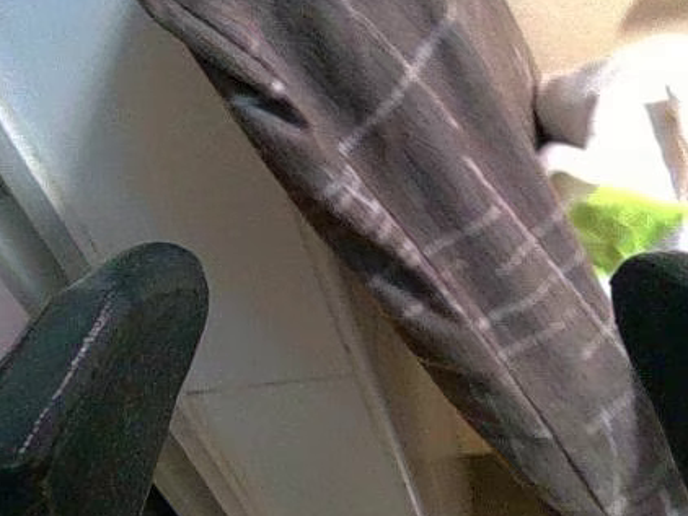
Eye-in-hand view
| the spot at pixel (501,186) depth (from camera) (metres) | 0.189 |
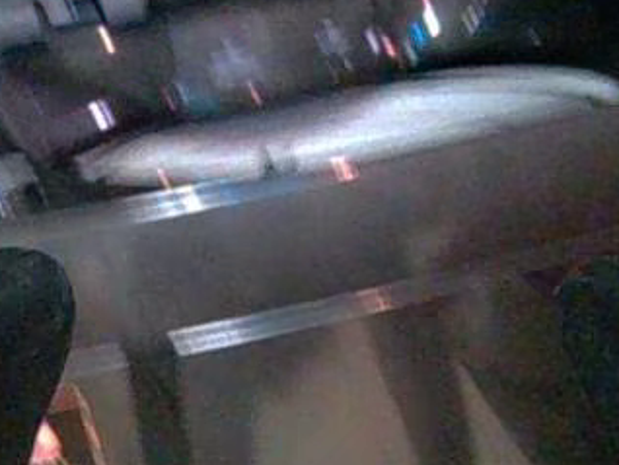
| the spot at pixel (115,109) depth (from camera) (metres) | 0.612 |
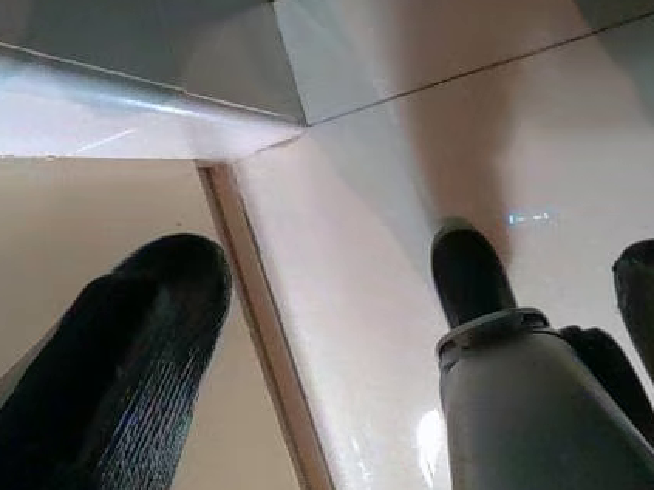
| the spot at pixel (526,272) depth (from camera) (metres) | 0.620 |
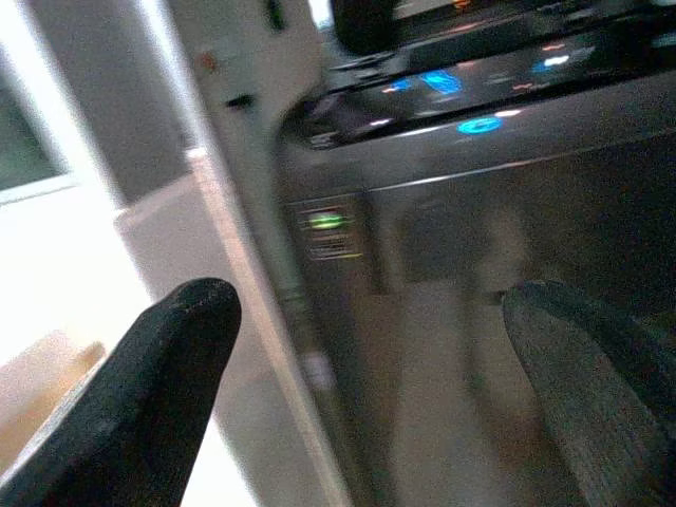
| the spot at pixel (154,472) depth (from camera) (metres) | 0.064 |
